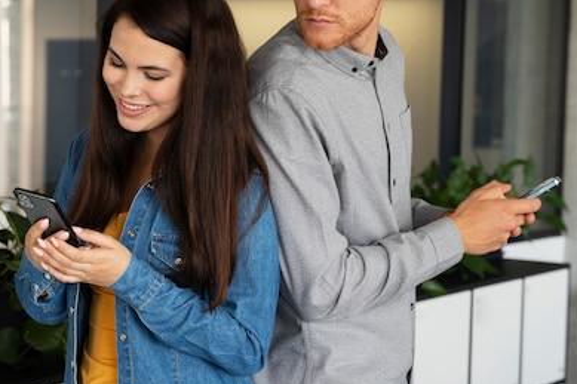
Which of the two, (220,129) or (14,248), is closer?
(220,129)

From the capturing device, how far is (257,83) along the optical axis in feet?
5.06

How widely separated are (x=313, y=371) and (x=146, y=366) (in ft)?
0.77

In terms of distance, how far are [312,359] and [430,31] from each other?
10.1ft

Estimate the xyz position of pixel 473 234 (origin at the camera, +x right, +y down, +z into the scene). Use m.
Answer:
(0.24, 0.06, 1.64)

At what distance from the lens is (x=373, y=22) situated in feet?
5.51

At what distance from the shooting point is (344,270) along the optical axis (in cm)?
151

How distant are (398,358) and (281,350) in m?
0.17

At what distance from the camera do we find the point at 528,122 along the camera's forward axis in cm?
523

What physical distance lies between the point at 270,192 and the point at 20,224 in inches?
37.7

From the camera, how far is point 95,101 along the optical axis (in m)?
1.57

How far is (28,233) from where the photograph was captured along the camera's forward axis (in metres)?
1.44

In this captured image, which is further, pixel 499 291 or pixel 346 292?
pixel 499 291

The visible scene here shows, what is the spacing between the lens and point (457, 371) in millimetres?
3420

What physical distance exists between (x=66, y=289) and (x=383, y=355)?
0.43 meters

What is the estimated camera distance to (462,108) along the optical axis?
4705 millimetres

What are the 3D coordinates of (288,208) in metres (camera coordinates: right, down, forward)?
(0.00, 0.02, 1.49)

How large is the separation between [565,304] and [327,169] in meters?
2.61

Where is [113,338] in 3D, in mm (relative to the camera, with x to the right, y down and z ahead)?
(-220, 185, 1536)

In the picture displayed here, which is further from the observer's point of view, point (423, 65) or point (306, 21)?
point (423, 65)

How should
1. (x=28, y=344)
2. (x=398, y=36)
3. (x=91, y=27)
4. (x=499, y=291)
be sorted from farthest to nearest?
(x=398, y=36)
(x=499, y=291)
(x=91, y=27)
(x=28, y=344)

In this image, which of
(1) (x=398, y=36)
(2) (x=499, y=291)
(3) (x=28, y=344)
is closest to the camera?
(3) (x=28, y=344)

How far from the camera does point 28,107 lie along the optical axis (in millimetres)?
2902
